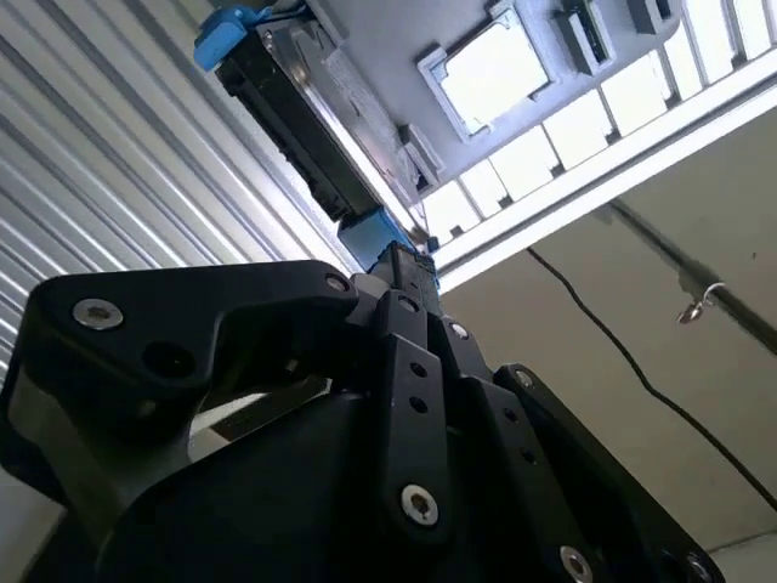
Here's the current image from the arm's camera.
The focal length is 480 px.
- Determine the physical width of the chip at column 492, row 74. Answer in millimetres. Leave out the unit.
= 52
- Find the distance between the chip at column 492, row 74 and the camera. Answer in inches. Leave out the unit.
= 10.6
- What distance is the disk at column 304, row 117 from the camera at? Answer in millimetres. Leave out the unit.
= 154
